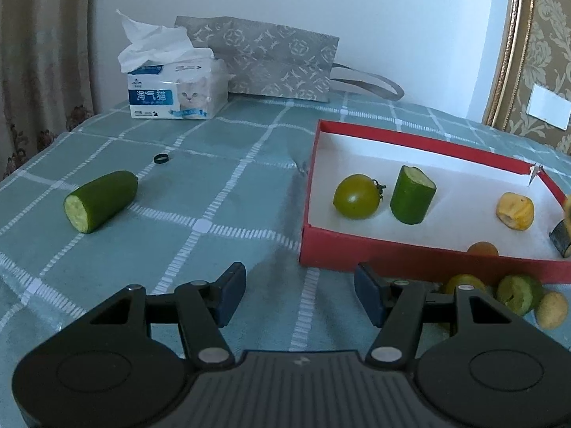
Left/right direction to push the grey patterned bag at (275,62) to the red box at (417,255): right.
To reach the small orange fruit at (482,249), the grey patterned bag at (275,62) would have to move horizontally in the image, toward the right.
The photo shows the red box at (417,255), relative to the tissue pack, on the right.
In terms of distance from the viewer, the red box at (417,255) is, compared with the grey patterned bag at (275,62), closer.
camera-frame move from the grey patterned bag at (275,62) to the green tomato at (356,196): 0.084 meters to the right, 0.227 meters down and 0.238 meters back
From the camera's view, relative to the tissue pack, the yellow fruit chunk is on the right.
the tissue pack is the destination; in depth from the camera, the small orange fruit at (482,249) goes farther
